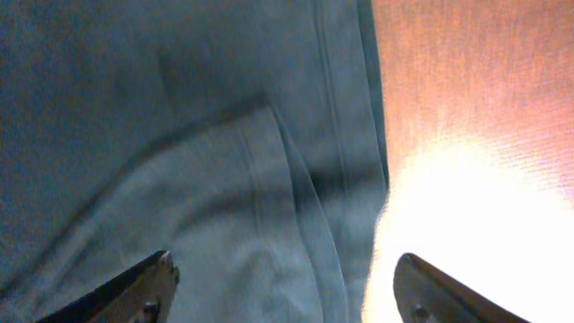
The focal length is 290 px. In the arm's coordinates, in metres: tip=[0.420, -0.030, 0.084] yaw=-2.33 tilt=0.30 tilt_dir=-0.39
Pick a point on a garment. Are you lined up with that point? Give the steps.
Garment: pixel (194, 128)
Going straight down, the gripper lands at: (301, 192)
Error right in the picture ≈ -0.070 m
Error up in the picture ≈ 0.040 m
Picture right, in the arm's axes = (cos(yaw), sin(yaw)) = (cos(-2.33), sin(-2.33)) = (-0.688, -0.725)
Picture up, in the arm's axes = (-sin(yaw), cos(yaw)) = (0.725, -0.688)
Move = error right × picture right + error up × picture up = -0.070 × (-0.688, -0.725) + 0.040 × (0.725, -0.688) = (0.077, 0.023) m
Goal = tip + move = (0.420, -0.030) + (0.077, 0.023) = (0.497, -0.007) m
Length of the move = √(0.077² + 0.023²) = 0.080 m
Lined up (within 0.02 m)? 0.080 ≥ 0.02, so no
